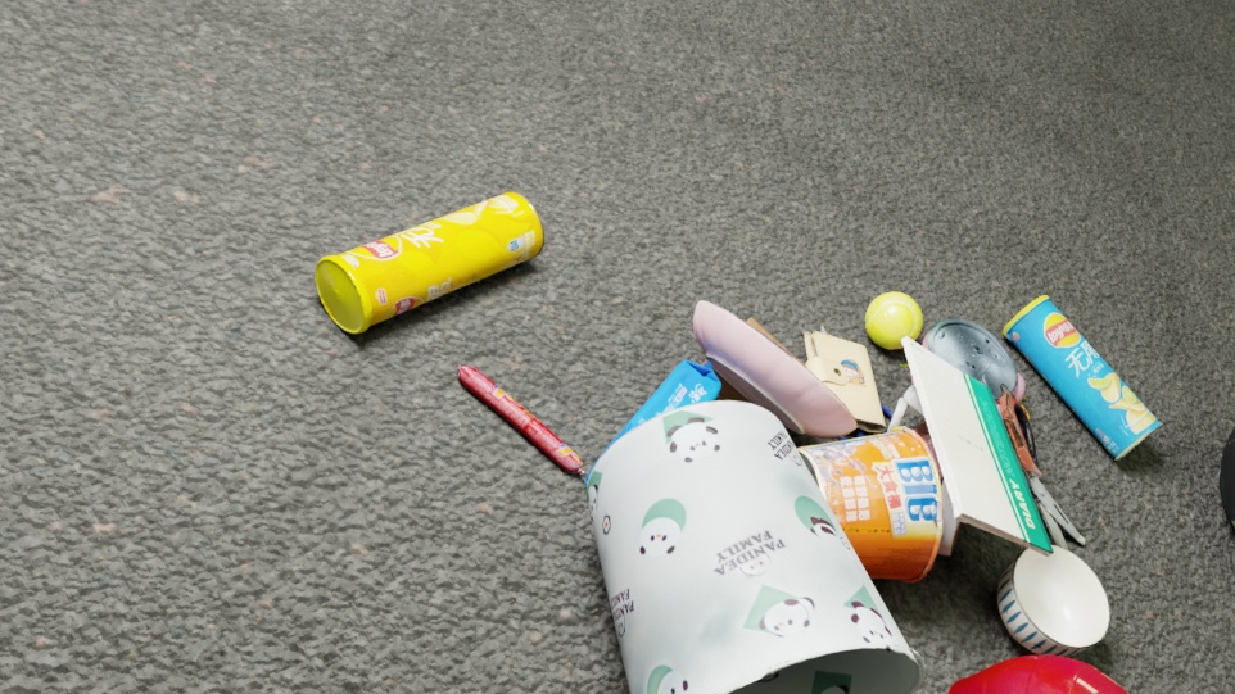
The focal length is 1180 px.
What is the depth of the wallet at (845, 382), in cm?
125.7
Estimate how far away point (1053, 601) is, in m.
1.157
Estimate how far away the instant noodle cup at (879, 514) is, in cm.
110.8
